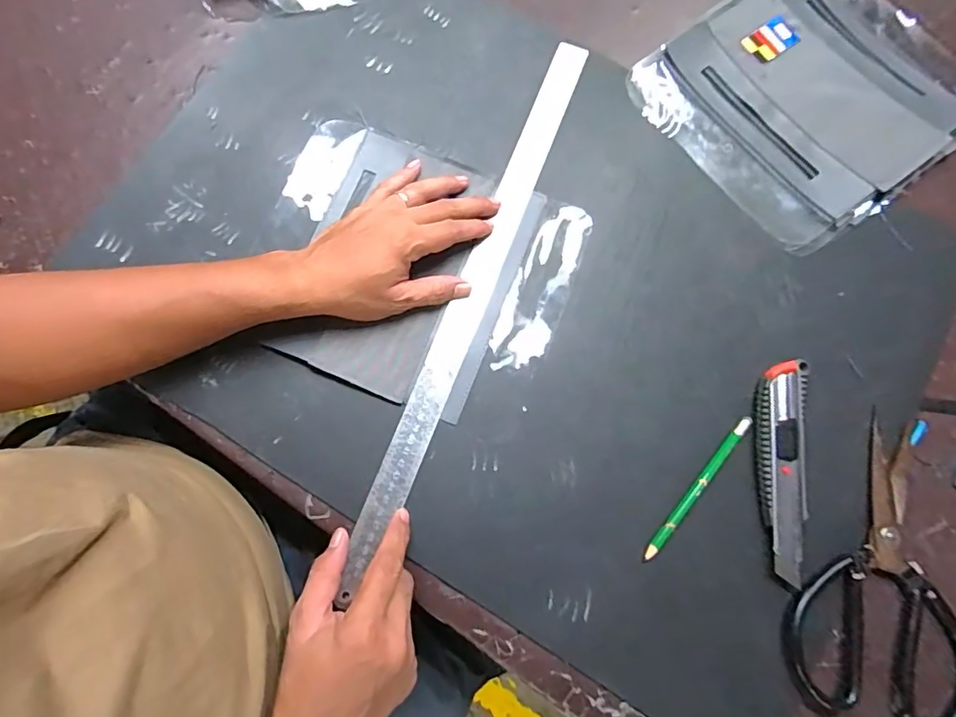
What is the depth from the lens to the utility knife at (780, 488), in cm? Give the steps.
Edge pixels: (780, 362), (780, 581)
True span across the view ≈ 16.9 cm
Span in pixels = 581 − 362 = 219 px
Focal length ≈ 520 px
Distance = focal length × true span / span in pixels = 520 × 16.9 / 219 = 40.1 cm
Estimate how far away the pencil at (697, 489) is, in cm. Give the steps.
Edge pixels: (749, 417), (644, 561)
True span across the view ≈ 13.7 cm
Span in pixels = √((749 − 644)² + (561 − 417)²) = 178 px
Distance = focal length × true span / span in pixels = 520 × 13.7 / 178 = 40.0 cm
